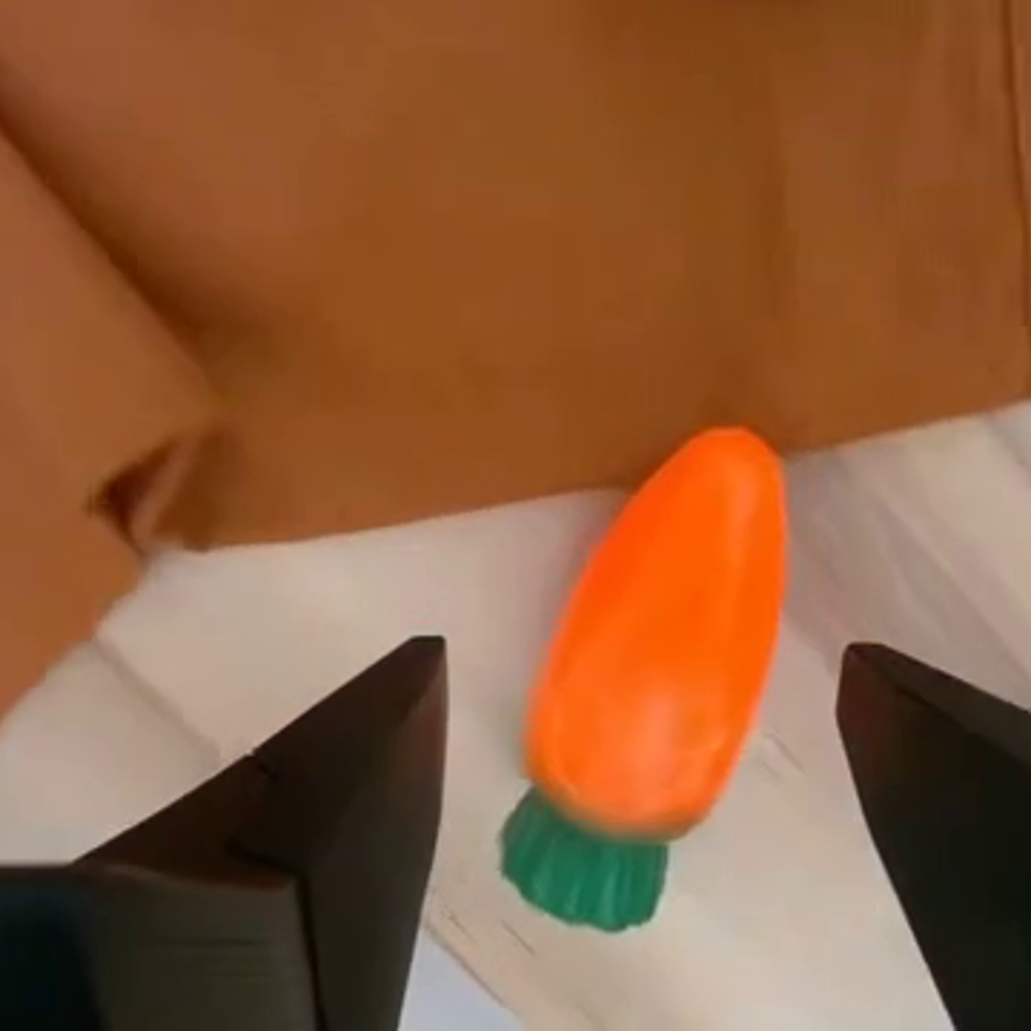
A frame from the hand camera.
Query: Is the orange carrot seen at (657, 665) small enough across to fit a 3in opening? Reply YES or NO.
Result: YES
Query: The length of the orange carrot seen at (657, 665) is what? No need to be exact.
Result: 4in
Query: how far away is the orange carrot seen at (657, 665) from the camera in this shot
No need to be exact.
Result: 6in
